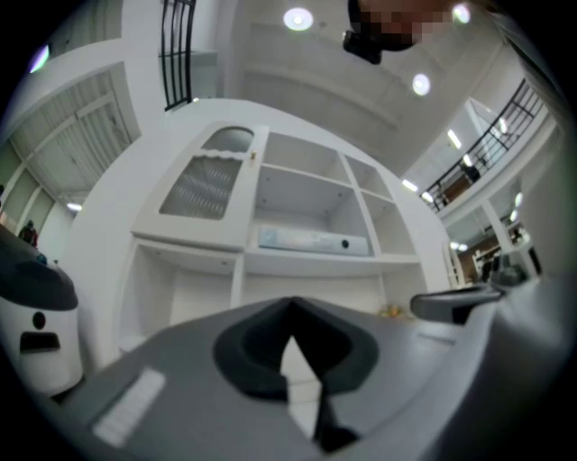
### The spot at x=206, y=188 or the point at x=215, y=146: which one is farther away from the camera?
The point at x=215, y=146.

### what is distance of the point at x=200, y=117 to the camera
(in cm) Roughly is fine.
103 centimetres.

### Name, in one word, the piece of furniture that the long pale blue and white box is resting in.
Cabinet

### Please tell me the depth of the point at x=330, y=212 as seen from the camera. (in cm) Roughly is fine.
69 centimetres.

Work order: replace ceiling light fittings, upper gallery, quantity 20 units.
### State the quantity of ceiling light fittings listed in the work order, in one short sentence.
The work order lists 20 units.

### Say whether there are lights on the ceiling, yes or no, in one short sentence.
Yes, there are lights on the ceiling.

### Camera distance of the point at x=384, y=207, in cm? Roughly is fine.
64 centimetres.

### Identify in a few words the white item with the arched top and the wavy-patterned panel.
A cabinet door

